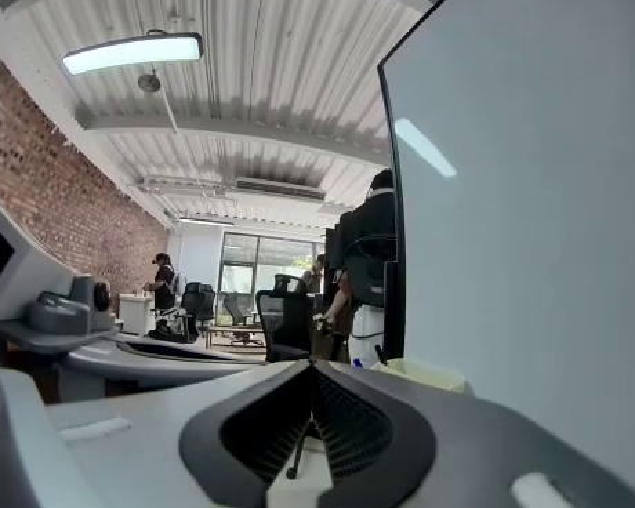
Which of the spot at (424, 217) and the spot at (370, 170) is at the greater distance from the camera?
the spot at (370, 170)
Between the spot at (191, 336) and the spot at (178, 182), which is further from where the shot was taken?
the spot at (178, 182)
distance from camera to the spot at (180, 209) in feet?
about 13.2 ft
From the camera, how far is the spot at (254, 218) in feet?
about 14.0 ft
Any idea how far the spot at (370, 170) is from the spot at (424, 217) in feet?
about 9.3 ft
